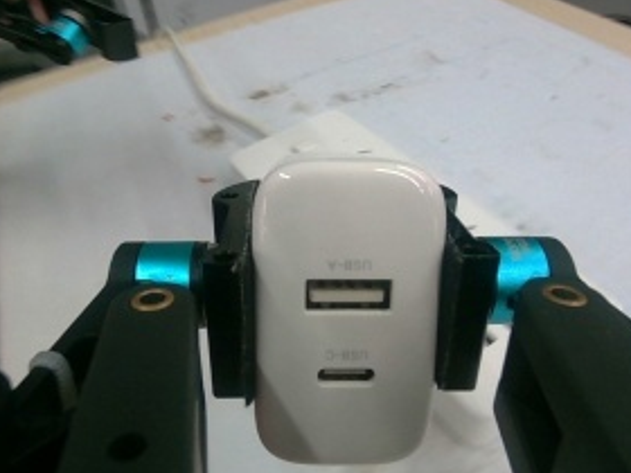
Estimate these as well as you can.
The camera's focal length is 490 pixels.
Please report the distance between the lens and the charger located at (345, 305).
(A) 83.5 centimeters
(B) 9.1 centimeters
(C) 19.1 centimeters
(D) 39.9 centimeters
(B) 9.1 centimeters

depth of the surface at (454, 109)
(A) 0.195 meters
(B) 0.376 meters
(B) 0.376 meters

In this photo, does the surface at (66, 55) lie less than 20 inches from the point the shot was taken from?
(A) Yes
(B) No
(A) Yes

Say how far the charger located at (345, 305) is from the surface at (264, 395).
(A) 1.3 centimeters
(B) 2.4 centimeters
(B) 2.4 centimeters

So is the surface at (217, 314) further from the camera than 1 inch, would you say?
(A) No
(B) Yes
(B) Yes

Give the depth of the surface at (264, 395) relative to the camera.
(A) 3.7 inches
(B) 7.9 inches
(A) 3.7 inches

